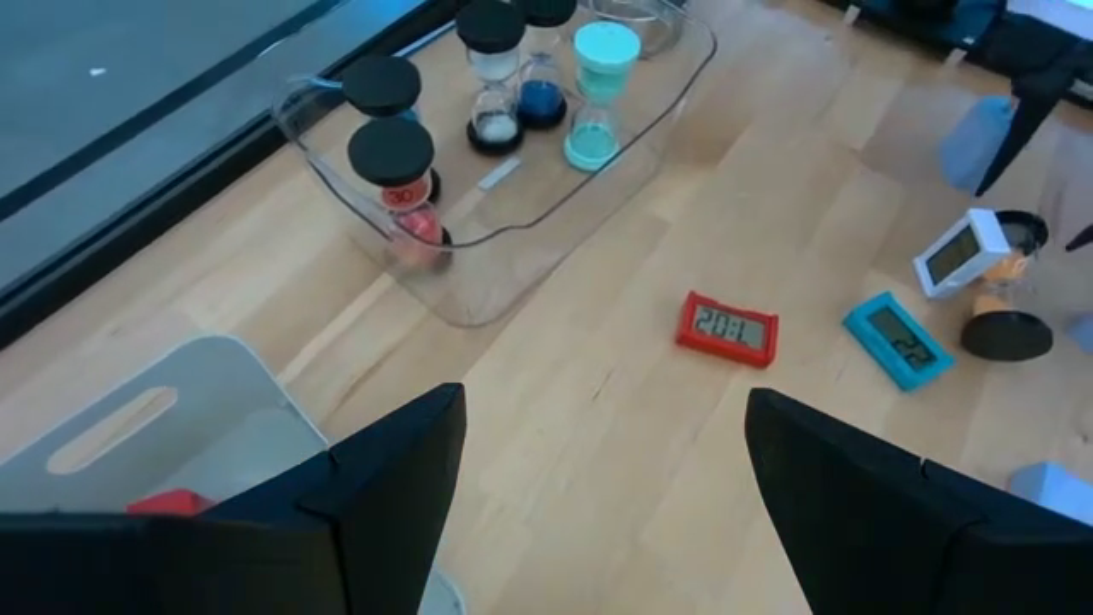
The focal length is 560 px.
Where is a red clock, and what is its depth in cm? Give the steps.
Pixel: (726, 332)
Edge pixels: (681, 317), (775, 344)
Size in pixels = √((775 - 681)² + (344 - 317)²) = 98 px
Actual size ≈ 6.3 cm
Distance from the camera = focal length · actual size / size in pixels = 560 · 6.3 / 98 = 36.0 cm
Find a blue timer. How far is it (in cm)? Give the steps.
Pixel: (909, 352)
Edge pixels: (864, 304), (931, 379)
Size in pixels = √((931 - 864)² + (379 - 304)²) = 101 px
Actual size ≈ 6.2 cm
Distance from the camera = focal length · actual size / size in pixels = 560 · 6.2 / 101 = 34.4 cm
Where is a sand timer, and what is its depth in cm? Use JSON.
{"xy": [496, 53], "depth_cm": 36.1}
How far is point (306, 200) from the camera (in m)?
0.411
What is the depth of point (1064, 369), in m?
0.378
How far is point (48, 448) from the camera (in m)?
0.242
